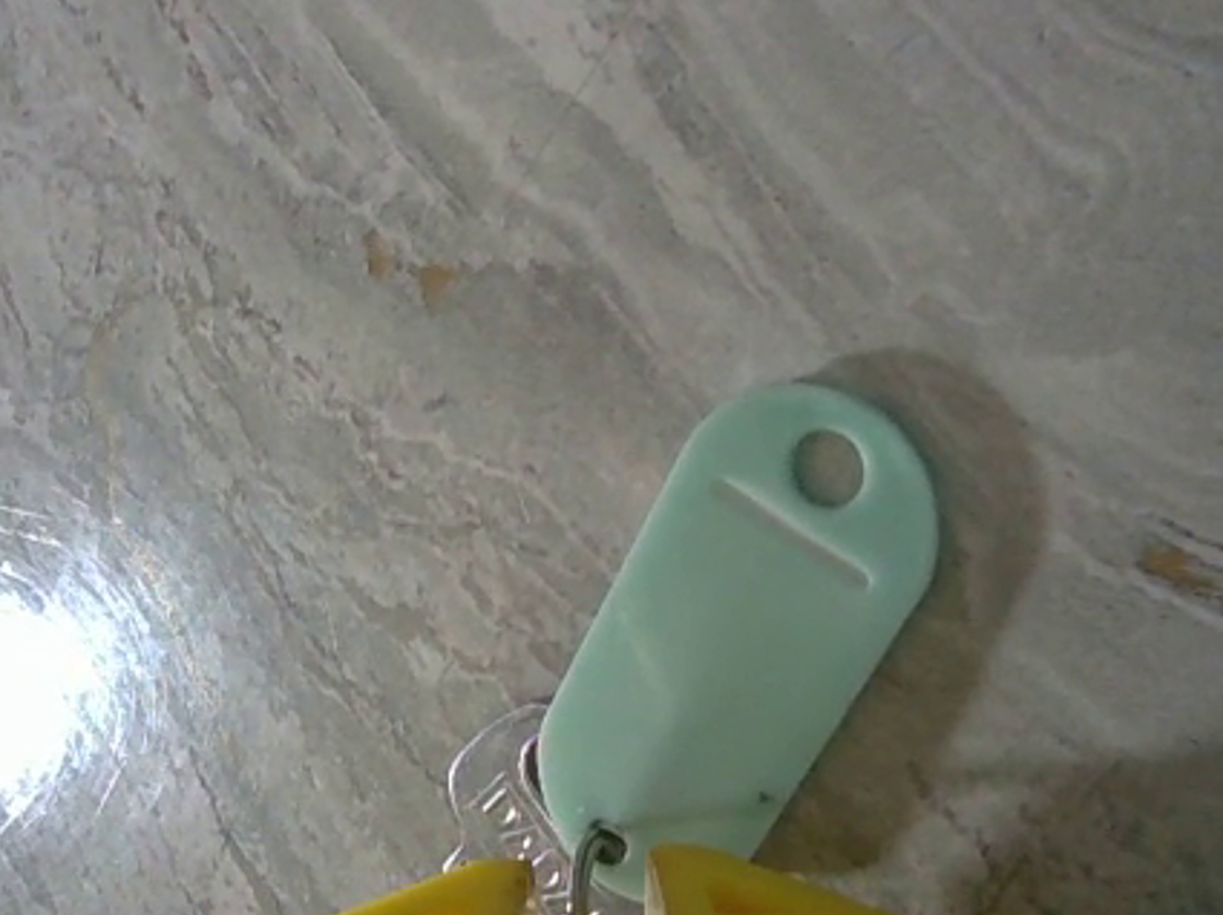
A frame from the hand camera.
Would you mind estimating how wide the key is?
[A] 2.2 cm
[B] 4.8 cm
A
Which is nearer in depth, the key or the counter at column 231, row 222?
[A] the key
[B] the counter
A
